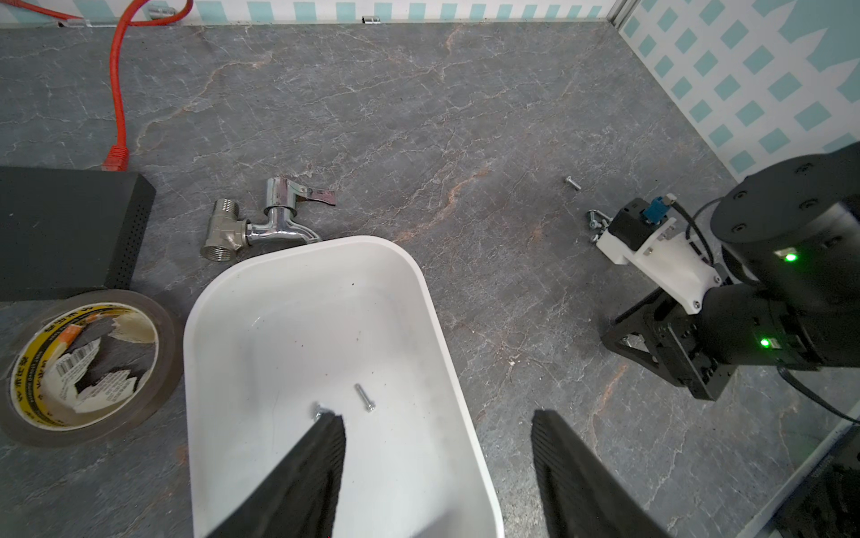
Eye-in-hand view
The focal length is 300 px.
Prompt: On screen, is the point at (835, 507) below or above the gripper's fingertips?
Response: In the picture, the point at (835, 507) is below the gripper's fingertips.

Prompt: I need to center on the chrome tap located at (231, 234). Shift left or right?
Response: Hmm, left.

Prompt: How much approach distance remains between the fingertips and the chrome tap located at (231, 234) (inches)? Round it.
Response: Roughly 7 inches.

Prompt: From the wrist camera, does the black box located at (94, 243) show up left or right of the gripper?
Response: From what I can see, left.

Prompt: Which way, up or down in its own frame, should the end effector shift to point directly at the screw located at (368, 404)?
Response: Move down.

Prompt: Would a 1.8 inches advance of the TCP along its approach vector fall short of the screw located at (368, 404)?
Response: yes

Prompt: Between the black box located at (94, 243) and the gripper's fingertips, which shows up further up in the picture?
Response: The black box located at (94, 243) is further up in the picture.

